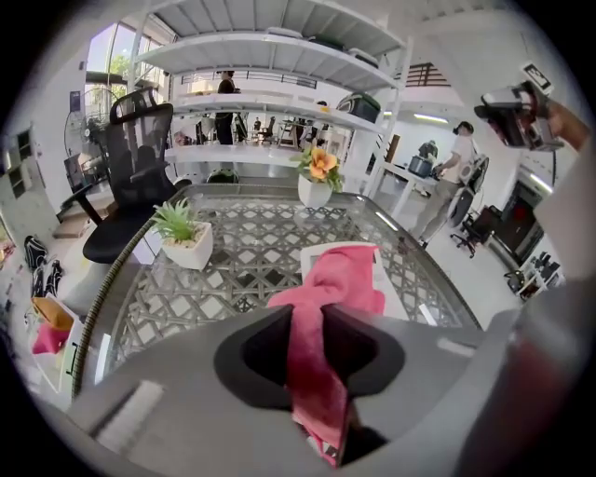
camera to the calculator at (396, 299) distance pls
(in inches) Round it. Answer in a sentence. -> The camera sees the calculator at (396, 299) at a depth of 6 inches.
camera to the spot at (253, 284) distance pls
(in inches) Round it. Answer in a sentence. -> The camera sees the spot at (253, 284) at a depth of 7 inches.
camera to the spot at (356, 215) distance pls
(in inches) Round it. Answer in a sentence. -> The camera sees the spot at (356, 215) at a depth of 15 inches.
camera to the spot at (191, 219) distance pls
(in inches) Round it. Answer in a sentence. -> The camera sees the spot at (191, 219) at a depth of 6 inches.
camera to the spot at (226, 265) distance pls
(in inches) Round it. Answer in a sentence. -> The camera sees the spot at (226, 265) at a depth of 8 inches.
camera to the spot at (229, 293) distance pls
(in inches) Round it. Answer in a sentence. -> The camera sees the spot at (229, 293) at a depth of 6 inches.
